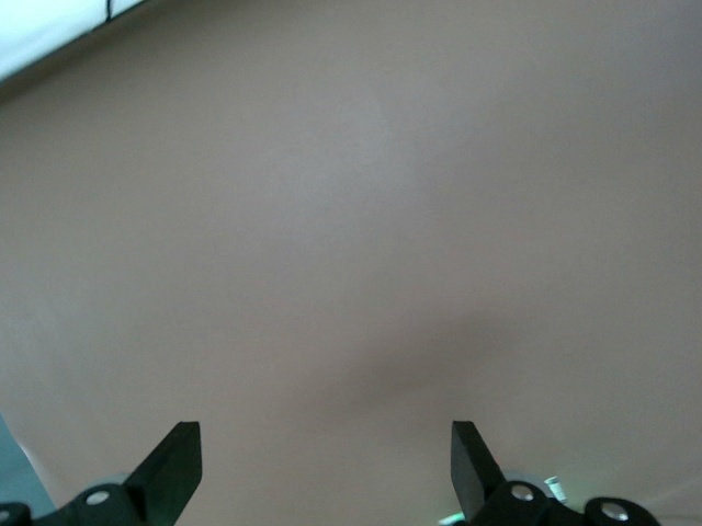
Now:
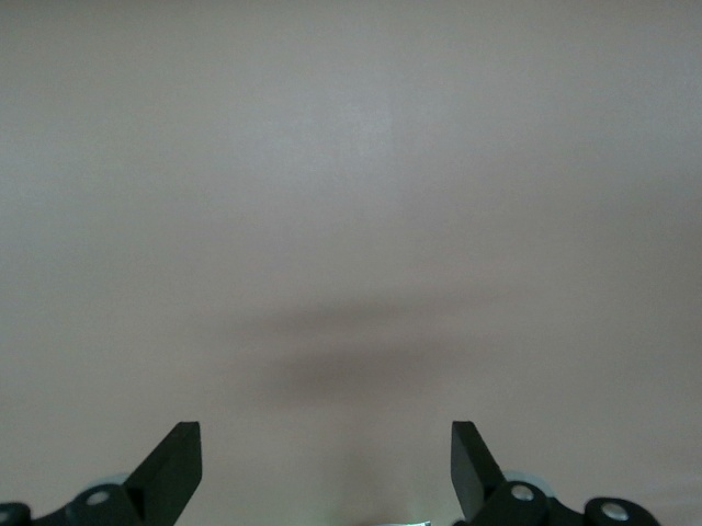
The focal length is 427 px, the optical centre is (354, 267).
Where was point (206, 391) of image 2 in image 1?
[301, 416]
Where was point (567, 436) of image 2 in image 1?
[669, 343]
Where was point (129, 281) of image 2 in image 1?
[200, 337]
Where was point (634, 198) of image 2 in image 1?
[640, 86]
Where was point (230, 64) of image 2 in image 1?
[222, 113]
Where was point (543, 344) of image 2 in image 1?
[606, 259]
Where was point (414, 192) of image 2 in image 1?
[424, 162]
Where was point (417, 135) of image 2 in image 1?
[407, 109]
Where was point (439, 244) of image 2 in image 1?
[466, 201]
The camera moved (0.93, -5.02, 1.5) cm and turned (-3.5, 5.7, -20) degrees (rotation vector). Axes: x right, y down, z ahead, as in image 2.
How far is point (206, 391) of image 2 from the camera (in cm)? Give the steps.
In image 1: (301, 416)
Lens distortion: small
Corrected for the turn = (301, 416) rotated by (3.5, -5.7, 20) degrees = (215, 356)
Disparity in y = 356 - 391 = -35 px
Pixels from centre = 356 - 267 = 89 px
Depth = (focal length · move down - pixels from centre · move ahead) / disparity = (427 · (-5.02) - 89 · 1.5) / (-35) = (-2143.54 - 133.5) / (-35) = -2277.04 / (-35) = 65.1 cm
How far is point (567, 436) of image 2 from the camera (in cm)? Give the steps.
In image 1: (669, 343)
Lens distortion: small
Corrected for the turn = (669, 343) rotated by (3.5, -5.7, 20) degrees = (568, 401)
Disparity in y = 401 - 436 = -35 px
Pixels from centre = 401 - 267 = 134 px
Depth = (focal length · move down - pixels from centre · move ahead) / disparity = (427 · (-5.02) - 134 · 1.5) / (-35) = (-2143.54 - 201) / (-35) = -2344.54 / (-35) = 67.0 cm
